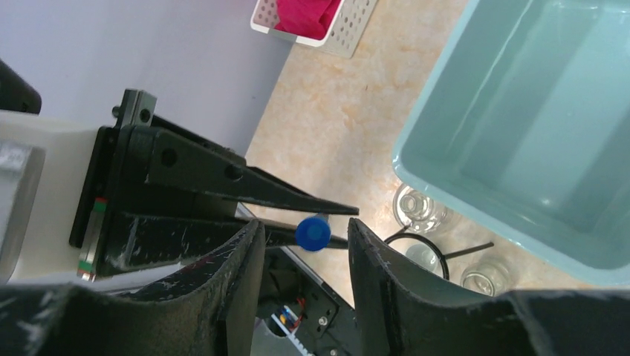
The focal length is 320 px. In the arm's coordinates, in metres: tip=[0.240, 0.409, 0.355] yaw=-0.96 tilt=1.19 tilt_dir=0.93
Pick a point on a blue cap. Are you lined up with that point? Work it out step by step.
Blue cap: pixel (313, 228)
Going straight down, the gripper lands at: (468, 239)
Gap right in the picture ~ 0.021 m, ignoring height (the point only appears left of the landing spot because of the viewpoint)
Gap up in the picture ~ -0.004 m
Picture right, in the arm's axes = (cos(yaw), sin(yaw)) = (cos(-0.96), sin(-0.96)) = (0.574, -0.819)
Picture up, in the arm's axes = (-sin(yaw), cos(yaw)) = (0.819, 0.574)
Move = gap right * picture right + gap up * picture up = 0.021 * (0.574, -0.819) + (-0.004) * (0.819, 0.574) = (0.009, -0.019) m
Target = tip + move = (0.240, 0.409) + (0.009, -0.019) = (0.249, 0.390) m
Length of the move = sqrt(0.009**2 + (-0.019)**2) = 0.021 m
Lined up (within 0.02 m)? 0.021 >= 0.02, so no
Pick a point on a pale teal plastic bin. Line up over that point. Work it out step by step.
Pale teal plastic bin: pixel (512, 147)
Going straight down, the gripper lands at: (468, 239)
Gap right in the picture ~ 0.063 m
Gap up in the picture ~ 0.110 m
Picture right, in the arm's axes = (cos(yaw), sin(yaw)) = (cos(-0.96), sin(-0.96)) = (0.574, -0.819)
Picture up, in the arm's axes = (-sin(yaw), cos(yaw)) = (0.819, 0.574)
Move = gap right * picture right + gap up * picture up = 0.063 * (0.574, -0.819) + 0.110 * (0.819, 0.574) = (0.126, 0.012) m
Target = tip + move = (0.240, 0.409) + (0.126, 0.012) = (0.366, 0.421) m
Length of the move = sqrt(0.126**2 + 0.012**2) = 0.127 m
Lined up before moving (within 0.02 m)? 0.127 >= 0.02, so no
